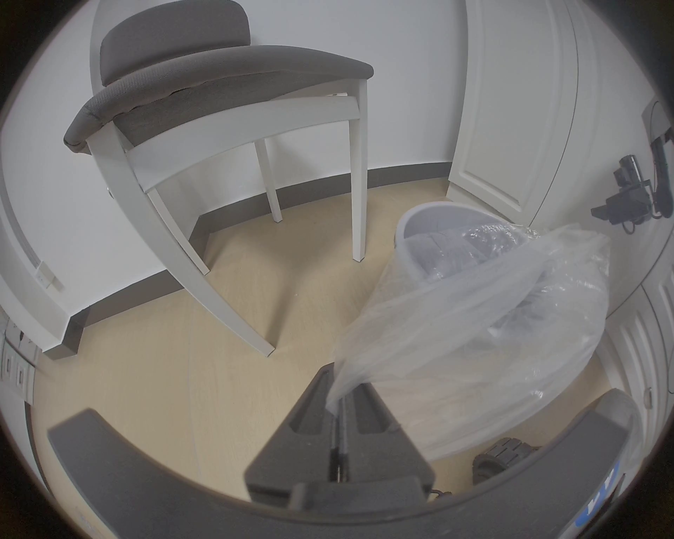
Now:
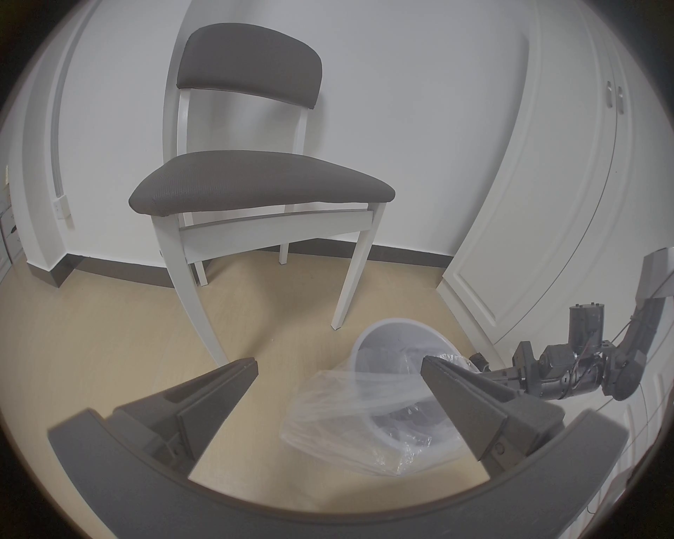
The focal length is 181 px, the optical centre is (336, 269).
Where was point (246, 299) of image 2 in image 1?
[254, 267]
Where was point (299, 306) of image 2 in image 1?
[312, 252]
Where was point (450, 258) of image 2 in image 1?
[449, 163]
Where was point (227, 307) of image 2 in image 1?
[238, 283]
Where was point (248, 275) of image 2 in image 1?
[248, 245]
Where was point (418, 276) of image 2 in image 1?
[424, 189]
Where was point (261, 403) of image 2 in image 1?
[308, 365]
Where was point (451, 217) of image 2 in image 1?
[436, 119]
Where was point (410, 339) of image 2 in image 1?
[450, 227]
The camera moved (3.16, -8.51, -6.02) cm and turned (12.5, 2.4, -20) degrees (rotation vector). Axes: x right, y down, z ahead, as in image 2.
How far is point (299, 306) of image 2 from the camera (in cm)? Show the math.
Same point in image 1: (312, 252)
Lens distortion: small
With the camera's turn undone = (312, 252) rotated by (-12.5, -2.4, 20) degrees = (305, 282)
Parallax in y = 282 − 306 = -24 px
Pixels from centre = 282 − 269 = 13 px
Depth = (focal length × move down − pixels from centre × move ahead) / parallax = (181 × (-8.51) − 13 × (-6.02)) / (-24) = (-1540.31 − (-78.26)) / (-24) = -1462.05 / (-24) = 60.9 cm
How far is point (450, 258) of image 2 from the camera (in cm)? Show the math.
Same point in image 1: (449, 163)
Lens distortion: too large to triangulate
Depth ≈ 102.1 cm
